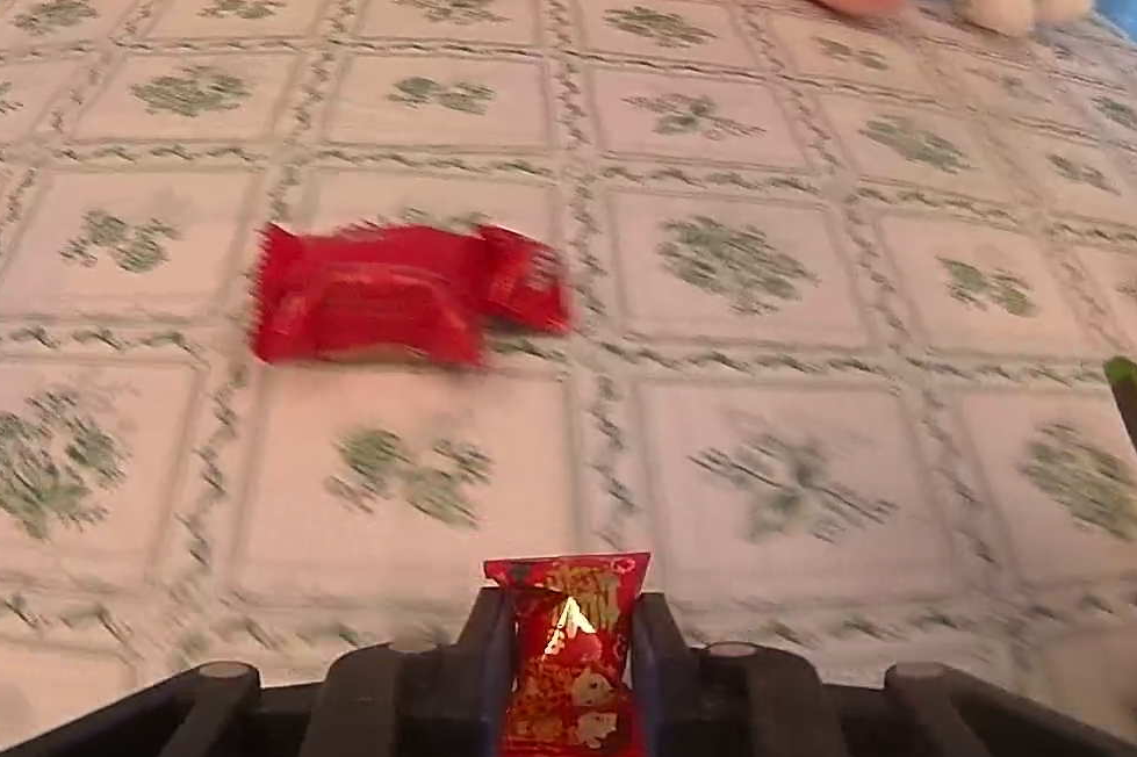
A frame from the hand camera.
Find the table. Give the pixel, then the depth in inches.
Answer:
(415, 108), 12 inches
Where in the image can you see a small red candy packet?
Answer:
(568, 665)
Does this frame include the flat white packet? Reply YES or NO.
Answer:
NO
